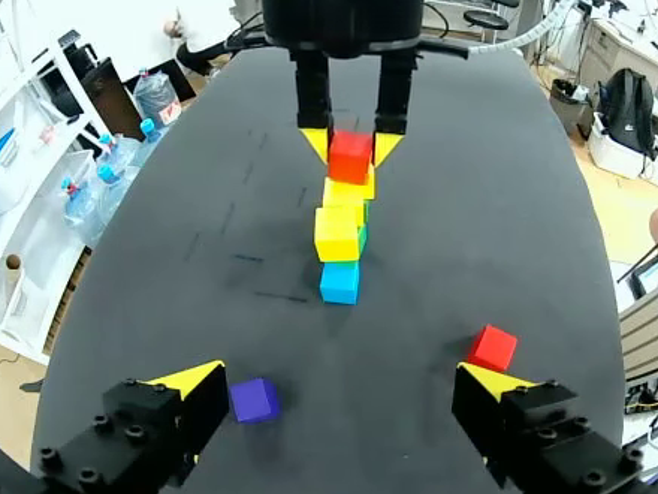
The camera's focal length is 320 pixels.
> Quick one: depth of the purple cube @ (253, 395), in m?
0.224 metres.
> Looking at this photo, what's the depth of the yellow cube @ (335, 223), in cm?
22.6 centimetres.
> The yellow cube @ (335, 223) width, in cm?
3.0 centimetres.
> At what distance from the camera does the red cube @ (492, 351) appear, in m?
0.223 metres.
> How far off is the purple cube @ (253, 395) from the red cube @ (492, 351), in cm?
19.4 centimetres.
